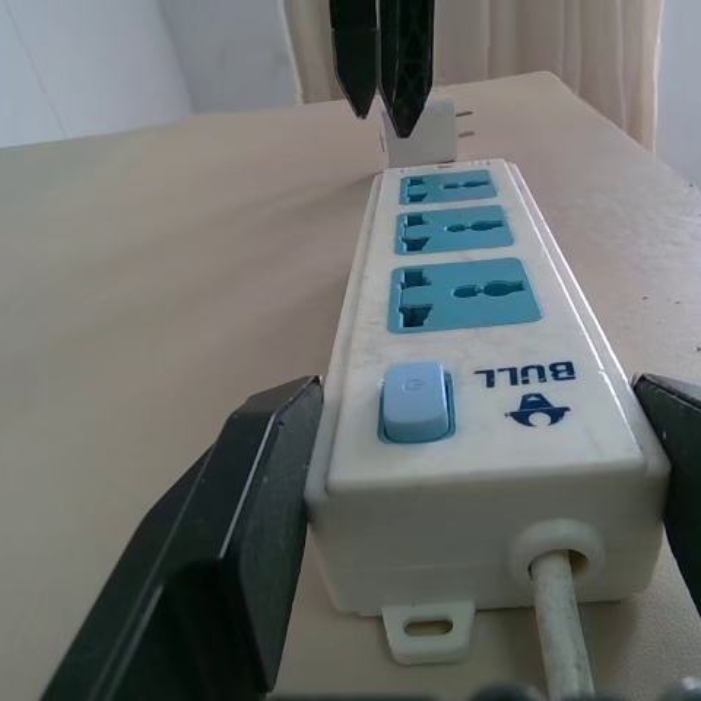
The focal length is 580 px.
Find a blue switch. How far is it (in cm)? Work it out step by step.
Location: (416, 390)
Opposite edges: (381, 402), (450, 402)
Size in pixels = 450 - 381 = 69 px
Actual size ≈ 1.1 cm
Distance from the camera = focal length · actual size / size in pixels = 580 · 1.1 / 69 = 9.2 cm
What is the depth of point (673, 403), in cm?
8.8
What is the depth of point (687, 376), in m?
0.146
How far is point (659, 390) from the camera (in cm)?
9.4
